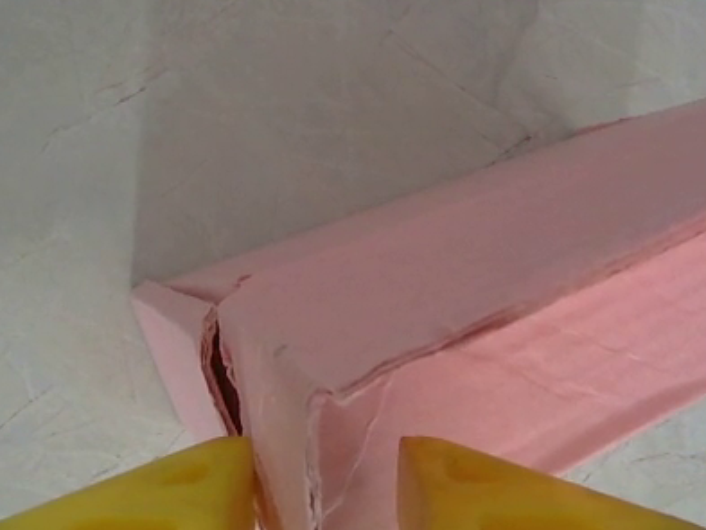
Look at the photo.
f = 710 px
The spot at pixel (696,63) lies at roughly 10.2 in from the camera.
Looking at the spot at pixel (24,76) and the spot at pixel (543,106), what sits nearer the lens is the spot at pixel (24,76).
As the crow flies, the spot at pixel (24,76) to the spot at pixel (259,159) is 2.6 in.
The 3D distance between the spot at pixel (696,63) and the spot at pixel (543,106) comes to 2.8 in.
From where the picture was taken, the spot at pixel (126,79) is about 7.2 in away.
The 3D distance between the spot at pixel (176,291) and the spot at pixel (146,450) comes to 1.8 in.
